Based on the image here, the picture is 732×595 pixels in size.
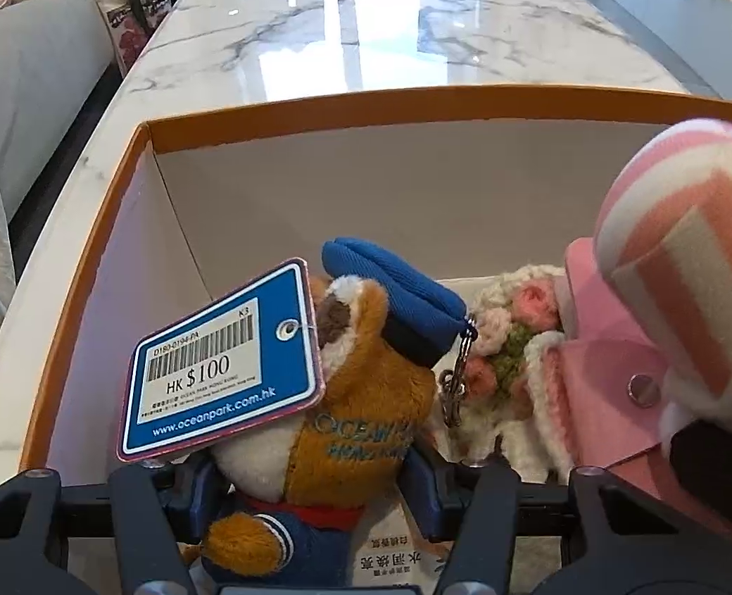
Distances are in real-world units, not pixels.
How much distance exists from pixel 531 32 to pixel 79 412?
571 millimetres

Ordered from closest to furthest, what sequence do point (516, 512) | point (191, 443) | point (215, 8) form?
point (516, 512), point (191, 443), point (215, 8)

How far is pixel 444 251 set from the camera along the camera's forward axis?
0.258 metres

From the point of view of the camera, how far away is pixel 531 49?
48.2cm

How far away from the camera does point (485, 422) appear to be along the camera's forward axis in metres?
0.169

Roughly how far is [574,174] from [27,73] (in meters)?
1.037

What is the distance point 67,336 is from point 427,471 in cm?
10.0

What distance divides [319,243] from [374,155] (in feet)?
0.177

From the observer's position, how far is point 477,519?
0.081m

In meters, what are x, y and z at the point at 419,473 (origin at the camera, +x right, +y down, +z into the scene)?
(0.013, 0.039, 0.113)

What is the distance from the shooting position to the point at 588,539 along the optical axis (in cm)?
7.0

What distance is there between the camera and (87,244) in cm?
14.6

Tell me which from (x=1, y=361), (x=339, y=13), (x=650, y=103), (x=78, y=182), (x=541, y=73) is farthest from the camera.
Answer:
(x=339, y=13)

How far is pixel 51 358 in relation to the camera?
0.118m

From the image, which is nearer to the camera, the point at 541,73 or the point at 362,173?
the point at 362,173

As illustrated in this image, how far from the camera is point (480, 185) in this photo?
8.96 inches

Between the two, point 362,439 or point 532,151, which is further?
point 532,151

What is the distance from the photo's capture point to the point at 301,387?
0.103m

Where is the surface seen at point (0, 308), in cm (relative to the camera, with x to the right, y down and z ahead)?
(-52.7, 1.1, 62.9)

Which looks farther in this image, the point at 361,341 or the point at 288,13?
the point at 288,13

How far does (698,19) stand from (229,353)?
182.2cm

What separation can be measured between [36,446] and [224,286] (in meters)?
0.168

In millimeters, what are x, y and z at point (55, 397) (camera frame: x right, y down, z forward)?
(-79, 25, 116)
